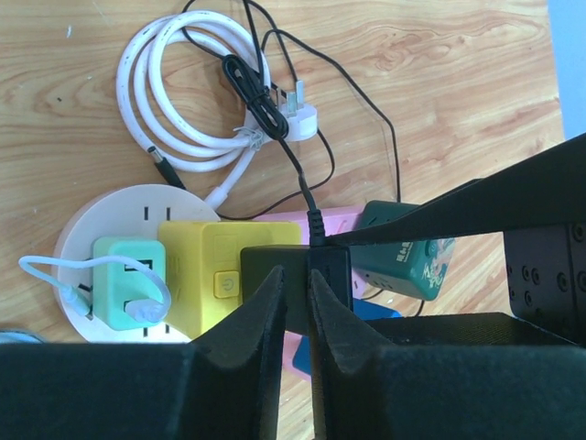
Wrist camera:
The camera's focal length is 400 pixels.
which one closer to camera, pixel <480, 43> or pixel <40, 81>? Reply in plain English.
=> Depth-wise, of pixel <480, 43> and pixel <40, 81>, the nearer is pixel <40, 81>.
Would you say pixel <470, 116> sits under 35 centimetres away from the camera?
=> no
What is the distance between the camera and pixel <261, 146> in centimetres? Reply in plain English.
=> The camera sees pixel <261, 146> at a depth of 30.3 centimetres.
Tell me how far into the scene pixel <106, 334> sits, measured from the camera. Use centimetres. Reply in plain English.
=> Pixel <106, 334> is at a depth of 21.2 centimetres.
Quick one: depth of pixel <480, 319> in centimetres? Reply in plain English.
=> The distance from the camera to pixel <480, 319> is 15.8 centimetres.
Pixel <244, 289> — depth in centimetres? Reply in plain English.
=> From where the picture was taken, pixel <244, 289> is about 18.9 centimetres away.
